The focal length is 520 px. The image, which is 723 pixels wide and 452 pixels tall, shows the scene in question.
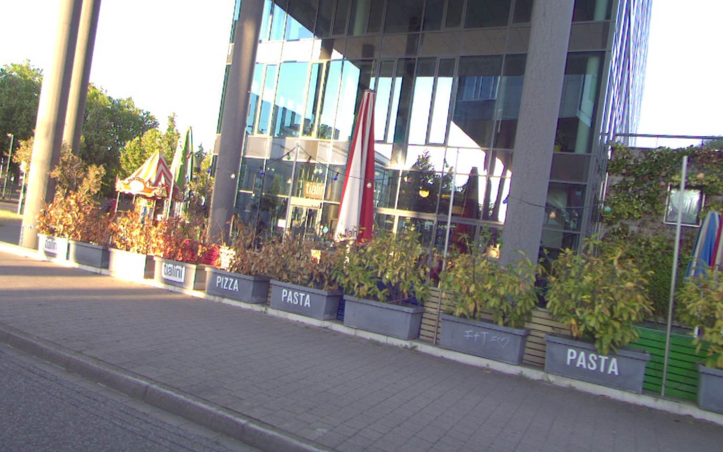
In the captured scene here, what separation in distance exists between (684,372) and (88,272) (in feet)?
31.0

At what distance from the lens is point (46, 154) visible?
1198 centimetres

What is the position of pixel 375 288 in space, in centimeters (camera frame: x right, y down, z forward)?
(18, 83, 722)

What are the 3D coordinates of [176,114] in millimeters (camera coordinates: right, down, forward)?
(-11582, -6701, 31812)

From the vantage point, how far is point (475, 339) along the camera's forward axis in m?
6.40

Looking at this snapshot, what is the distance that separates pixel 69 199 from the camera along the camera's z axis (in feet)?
41.1

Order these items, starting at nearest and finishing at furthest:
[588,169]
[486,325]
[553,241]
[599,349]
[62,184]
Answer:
[599,349] < [486,325] < [62,184] < [588,169] < [553,241]

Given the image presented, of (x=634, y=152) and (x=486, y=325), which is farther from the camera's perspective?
(x=634, y=152)

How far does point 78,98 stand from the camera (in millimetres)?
14122

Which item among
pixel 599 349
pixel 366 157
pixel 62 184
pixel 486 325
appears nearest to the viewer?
pixel 599 349

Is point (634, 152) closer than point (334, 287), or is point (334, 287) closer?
point (334, 287)

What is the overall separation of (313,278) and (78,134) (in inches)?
396

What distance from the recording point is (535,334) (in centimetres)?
661

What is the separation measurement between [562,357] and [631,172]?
47.4 feet

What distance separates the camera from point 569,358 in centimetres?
590

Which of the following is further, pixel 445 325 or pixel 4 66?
pixel 4 66

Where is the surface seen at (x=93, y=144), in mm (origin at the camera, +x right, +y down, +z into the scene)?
(-34394, -10040, 64604)

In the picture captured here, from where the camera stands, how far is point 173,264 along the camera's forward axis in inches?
345

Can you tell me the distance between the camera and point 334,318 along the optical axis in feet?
24.9

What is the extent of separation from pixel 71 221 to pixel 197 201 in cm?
385

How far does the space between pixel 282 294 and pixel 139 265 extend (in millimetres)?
3134

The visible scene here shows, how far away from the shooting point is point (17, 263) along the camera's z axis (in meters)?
9.28

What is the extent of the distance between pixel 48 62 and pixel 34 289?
7303 mm
